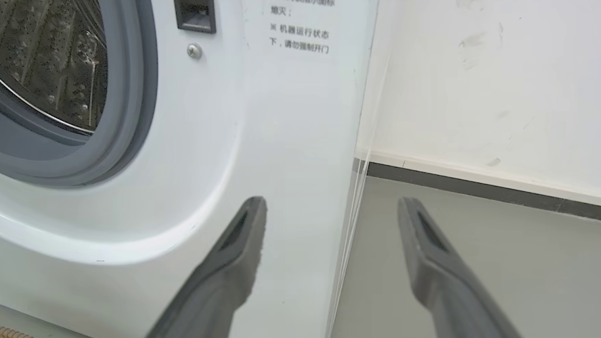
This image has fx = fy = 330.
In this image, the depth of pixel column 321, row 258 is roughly 25 centimetres.
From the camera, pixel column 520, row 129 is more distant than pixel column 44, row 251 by 35 centimetres.
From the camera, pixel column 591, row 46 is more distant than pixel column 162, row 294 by 25 centimetres.
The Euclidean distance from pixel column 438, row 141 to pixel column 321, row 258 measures 65 centimetres.
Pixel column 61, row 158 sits 30 centimetres from the camera.
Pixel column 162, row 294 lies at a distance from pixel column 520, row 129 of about 77 centimetres.
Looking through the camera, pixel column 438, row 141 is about 80 centimetres away.
